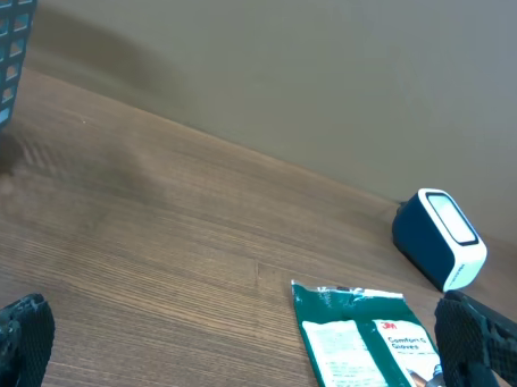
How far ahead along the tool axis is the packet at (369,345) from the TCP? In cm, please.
about 17.3 centimetres
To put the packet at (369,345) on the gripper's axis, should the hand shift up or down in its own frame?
down
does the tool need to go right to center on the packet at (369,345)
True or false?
true
